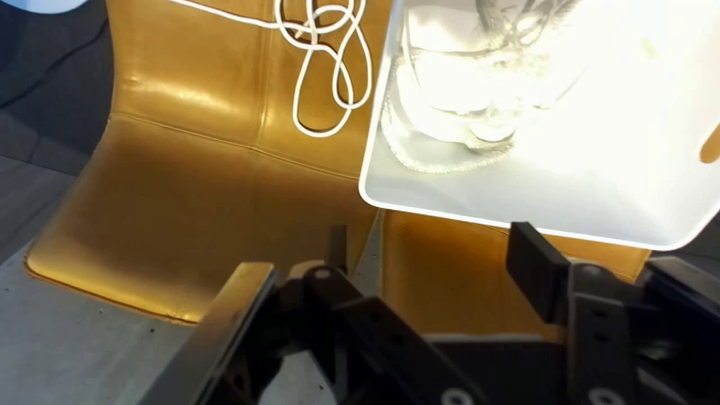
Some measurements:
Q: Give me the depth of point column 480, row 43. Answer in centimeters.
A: Roughly 50.4 centimeters
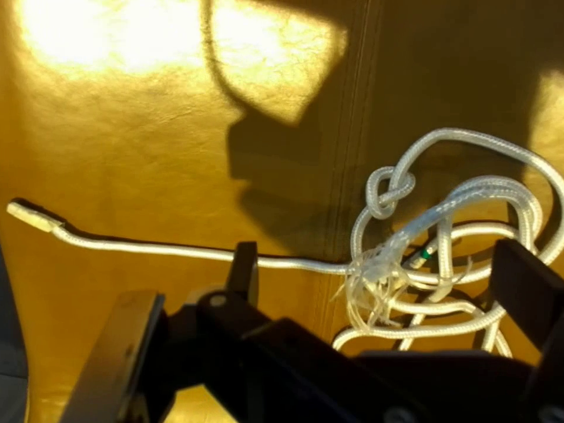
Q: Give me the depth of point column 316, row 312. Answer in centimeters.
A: Roughly 27.3 centimeters
